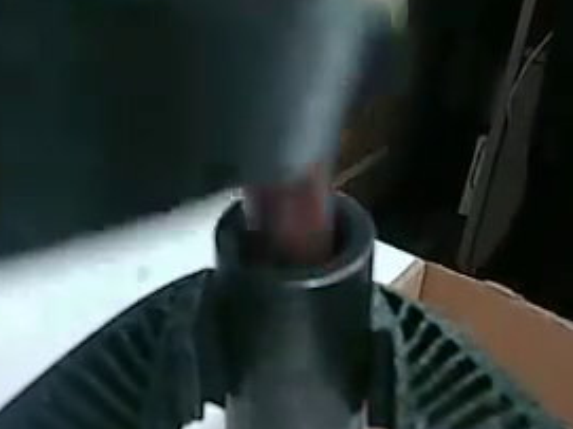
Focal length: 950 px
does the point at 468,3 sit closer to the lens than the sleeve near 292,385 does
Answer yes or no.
no
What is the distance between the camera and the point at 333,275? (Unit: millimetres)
118mm
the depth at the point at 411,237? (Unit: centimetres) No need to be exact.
183cm
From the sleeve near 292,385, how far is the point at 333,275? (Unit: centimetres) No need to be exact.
2cm
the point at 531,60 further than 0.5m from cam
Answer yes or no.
yes
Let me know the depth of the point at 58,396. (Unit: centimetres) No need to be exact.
11cm
